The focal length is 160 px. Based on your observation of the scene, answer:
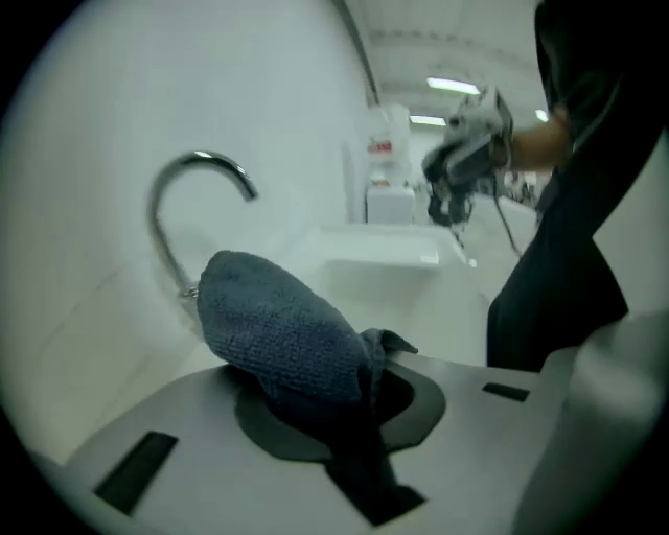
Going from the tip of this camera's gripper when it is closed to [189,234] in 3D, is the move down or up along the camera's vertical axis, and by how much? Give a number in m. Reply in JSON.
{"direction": "up", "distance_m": 0.107}

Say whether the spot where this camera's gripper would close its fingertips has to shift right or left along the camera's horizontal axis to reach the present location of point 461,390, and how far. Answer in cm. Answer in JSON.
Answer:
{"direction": "right", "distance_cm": 4.1}

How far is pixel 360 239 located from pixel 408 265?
0.184 meters

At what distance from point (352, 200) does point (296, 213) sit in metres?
0.715

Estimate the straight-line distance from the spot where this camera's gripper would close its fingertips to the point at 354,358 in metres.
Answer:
0.045

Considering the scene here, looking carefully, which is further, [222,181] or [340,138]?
[340,138]

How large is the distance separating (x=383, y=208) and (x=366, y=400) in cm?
93.2

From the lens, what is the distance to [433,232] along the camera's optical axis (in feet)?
1.594

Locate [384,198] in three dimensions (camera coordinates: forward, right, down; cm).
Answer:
(82.2, 27.7, -38.5)

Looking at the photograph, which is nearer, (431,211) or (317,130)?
(317,130)

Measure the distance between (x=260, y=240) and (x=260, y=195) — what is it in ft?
0.365

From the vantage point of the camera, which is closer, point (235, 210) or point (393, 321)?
point (235, 210)

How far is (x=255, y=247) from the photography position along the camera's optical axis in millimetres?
354

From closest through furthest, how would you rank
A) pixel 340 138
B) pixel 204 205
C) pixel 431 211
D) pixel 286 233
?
1. pixel 204 205
2. pixel 286 233
3. pixel 340 138
4. pixel 431 211

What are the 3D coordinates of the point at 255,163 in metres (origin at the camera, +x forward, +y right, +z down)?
(0.309, -0.185, -0.242)

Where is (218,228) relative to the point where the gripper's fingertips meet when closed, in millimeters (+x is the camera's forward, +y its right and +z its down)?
(149, -229, -127)

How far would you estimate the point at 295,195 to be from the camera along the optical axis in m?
0.477

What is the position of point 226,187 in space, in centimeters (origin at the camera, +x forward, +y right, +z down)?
(25.6, -21.3, -15.6)

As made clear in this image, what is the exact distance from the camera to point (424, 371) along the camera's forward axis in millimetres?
61

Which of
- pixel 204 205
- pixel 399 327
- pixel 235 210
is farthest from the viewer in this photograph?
pixel 399 327

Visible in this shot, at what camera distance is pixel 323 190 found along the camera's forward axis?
2.150 feet

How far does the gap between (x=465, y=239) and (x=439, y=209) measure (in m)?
0.881

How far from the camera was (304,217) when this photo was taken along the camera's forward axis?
540 mm

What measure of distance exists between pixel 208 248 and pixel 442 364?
1.141ft

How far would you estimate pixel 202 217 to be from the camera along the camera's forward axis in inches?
8.78

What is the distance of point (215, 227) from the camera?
25.2 cm

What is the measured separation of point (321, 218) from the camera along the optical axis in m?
0.662
